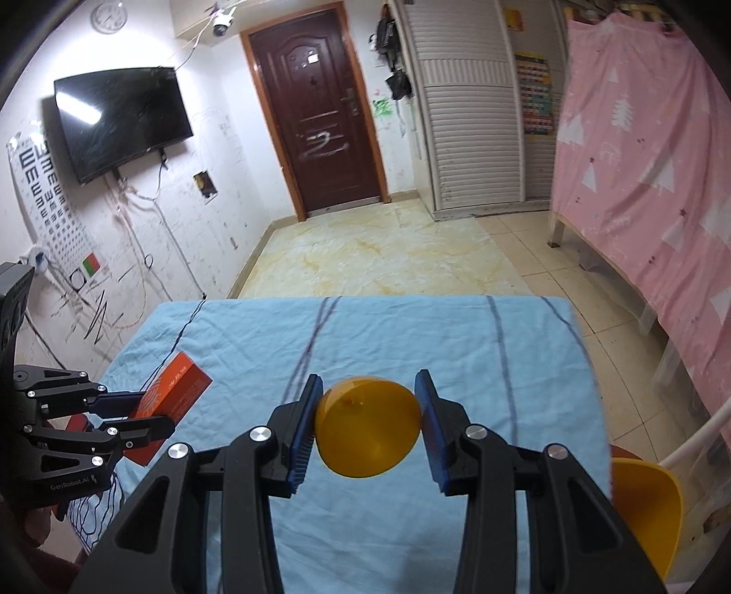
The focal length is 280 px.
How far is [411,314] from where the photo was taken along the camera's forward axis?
0.256 meters

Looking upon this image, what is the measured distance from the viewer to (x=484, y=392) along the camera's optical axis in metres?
0.183

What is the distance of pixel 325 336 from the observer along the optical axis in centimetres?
25.9

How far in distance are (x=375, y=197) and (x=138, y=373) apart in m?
2.564

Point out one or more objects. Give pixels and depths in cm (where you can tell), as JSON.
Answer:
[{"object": "pink curtained bed", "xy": [640, 160]}, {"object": "yellow bin", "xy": [649, 512]}, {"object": "brown door", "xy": [320, 114], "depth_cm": 197.9}]

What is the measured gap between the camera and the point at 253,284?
189.1cm

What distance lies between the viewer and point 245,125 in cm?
191.7

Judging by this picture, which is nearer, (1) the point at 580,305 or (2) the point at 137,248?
(2) the point at 137,248

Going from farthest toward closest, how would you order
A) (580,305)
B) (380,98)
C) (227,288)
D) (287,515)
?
(380,98), (227,288), (580,305), (287,515)

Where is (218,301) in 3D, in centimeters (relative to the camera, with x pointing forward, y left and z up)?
(35.0, 20.6, 1.5)

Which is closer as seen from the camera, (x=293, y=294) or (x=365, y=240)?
(x=293, y=294)

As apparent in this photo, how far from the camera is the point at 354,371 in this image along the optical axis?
22.3 centimetres

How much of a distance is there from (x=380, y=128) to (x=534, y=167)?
1.335 m

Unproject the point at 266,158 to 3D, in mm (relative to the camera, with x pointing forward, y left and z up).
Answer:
(2165, 915, 1401)

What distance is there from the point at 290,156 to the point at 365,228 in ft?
3.352

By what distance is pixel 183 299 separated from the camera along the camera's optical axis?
1254 millimetres

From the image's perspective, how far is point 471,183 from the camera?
71.78 inches

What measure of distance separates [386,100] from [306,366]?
96.83 inches
